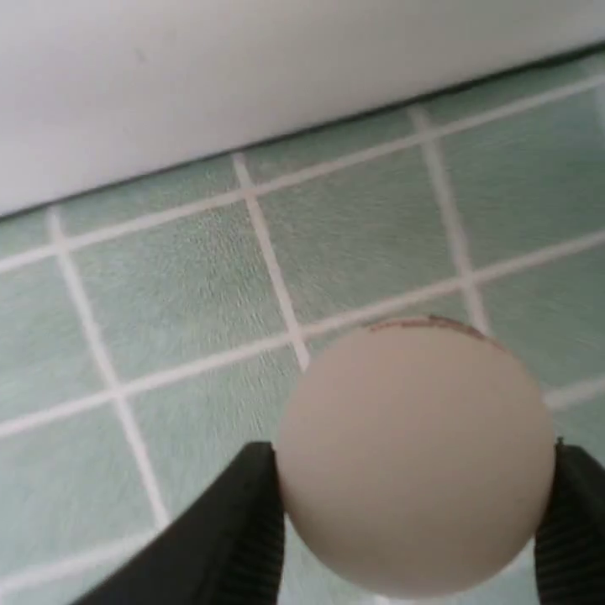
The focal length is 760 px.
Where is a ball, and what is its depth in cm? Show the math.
Pixel: (453, 507)
Opposite edges: (279, 475), (553, 441)
Span in the image = sqrt((553 - 279)**2 + (475 - 441)**2) = 276 px
Actual span ~ 3.9 cm
Depth = focal length * actual span / span in the image = 760 * 3.9 / 276 = 10.7 cm
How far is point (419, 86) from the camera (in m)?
0.197
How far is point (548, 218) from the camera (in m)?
0.204
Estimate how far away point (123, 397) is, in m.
0.197
